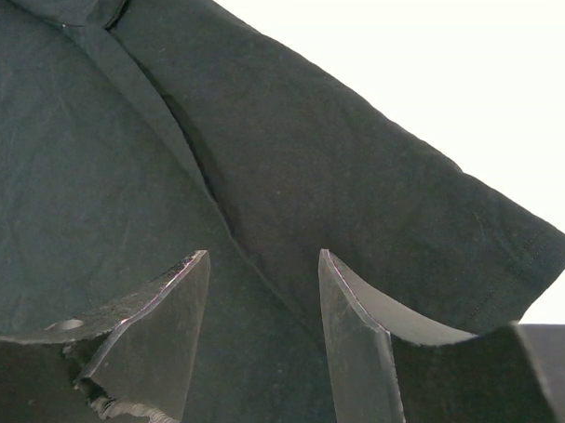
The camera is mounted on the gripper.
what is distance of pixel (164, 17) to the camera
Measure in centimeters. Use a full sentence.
The z-distance from the camera to pixel (164, 17) is 33.2 cm.
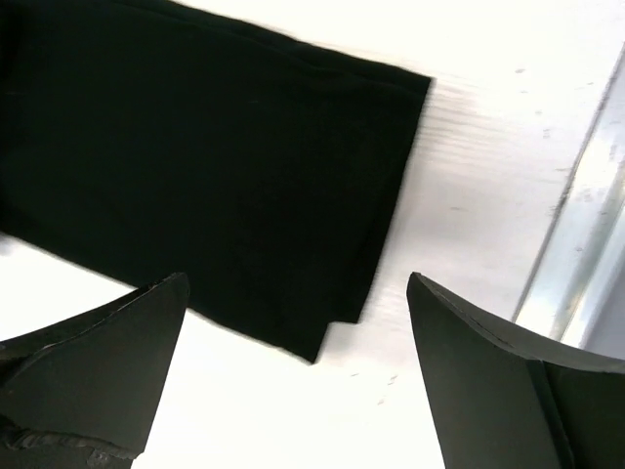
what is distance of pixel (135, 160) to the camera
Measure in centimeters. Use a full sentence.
The z-distance from the camera to pixel (135, 160) is 22.4 cm.
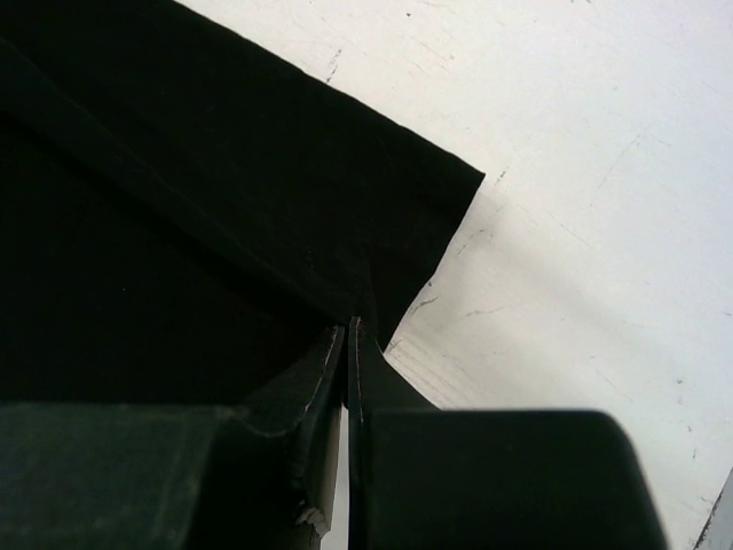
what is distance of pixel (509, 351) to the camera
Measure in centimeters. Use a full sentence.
The z-distance from the camera to pixel (509, 351) is 21.6 cm.
